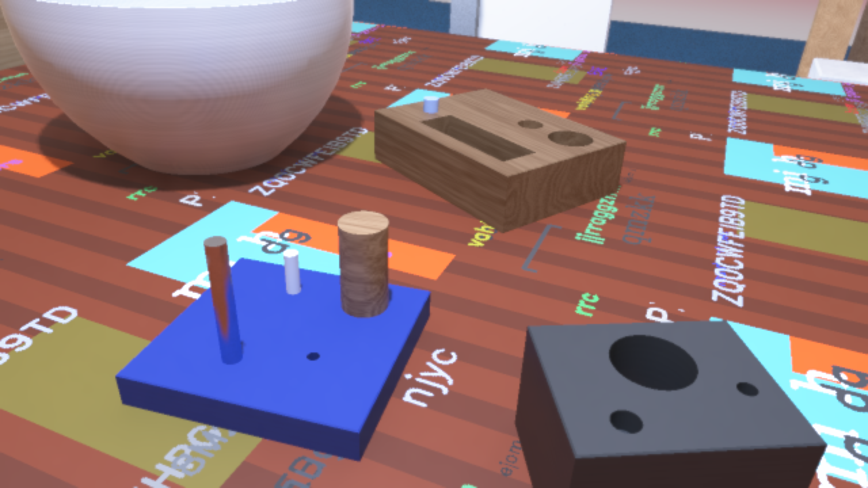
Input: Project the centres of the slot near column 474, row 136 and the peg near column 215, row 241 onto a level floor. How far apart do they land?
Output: approximately 8 in
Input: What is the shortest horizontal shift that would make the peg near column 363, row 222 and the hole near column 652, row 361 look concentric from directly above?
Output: approximately 5 in
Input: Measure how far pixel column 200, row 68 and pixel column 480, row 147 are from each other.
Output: approximately 7 in
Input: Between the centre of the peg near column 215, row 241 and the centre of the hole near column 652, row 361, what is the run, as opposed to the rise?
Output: approximately 6 in
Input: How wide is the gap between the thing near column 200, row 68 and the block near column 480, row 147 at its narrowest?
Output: approximately 1 in
